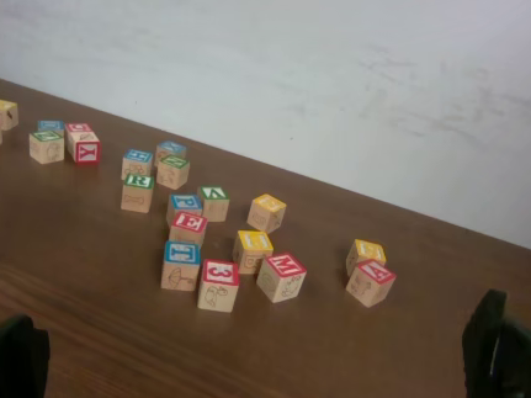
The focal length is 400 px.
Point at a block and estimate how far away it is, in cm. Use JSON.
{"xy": [219, 285], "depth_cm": 32.7}
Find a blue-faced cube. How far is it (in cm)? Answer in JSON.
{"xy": [137, 159], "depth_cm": 48.6}
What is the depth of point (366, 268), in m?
0.39
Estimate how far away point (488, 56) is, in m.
0.49
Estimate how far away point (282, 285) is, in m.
0.35
